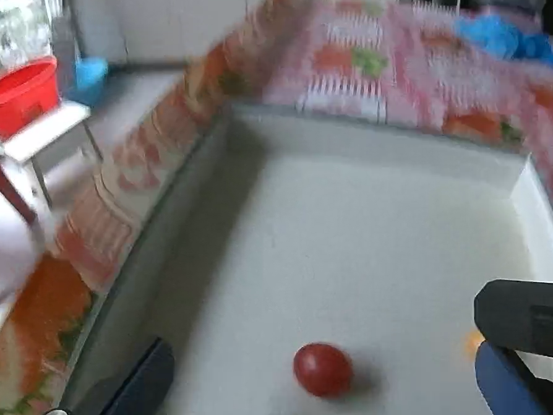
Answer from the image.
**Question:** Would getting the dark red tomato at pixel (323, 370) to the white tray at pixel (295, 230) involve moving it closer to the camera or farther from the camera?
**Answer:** farther

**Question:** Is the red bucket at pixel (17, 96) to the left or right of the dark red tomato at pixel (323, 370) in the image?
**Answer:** left

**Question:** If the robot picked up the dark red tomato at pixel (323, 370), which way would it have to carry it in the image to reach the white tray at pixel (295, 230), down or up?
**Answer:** up

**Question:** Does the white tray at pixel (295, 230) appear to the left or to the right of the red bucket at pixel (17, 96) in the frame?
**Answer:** right

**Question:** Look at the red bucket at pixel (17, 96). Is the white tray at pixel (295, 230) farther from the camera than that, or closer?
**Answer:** closer

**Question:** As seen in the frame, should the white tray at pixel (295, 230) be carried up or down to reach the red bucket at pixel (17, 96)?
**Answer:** up

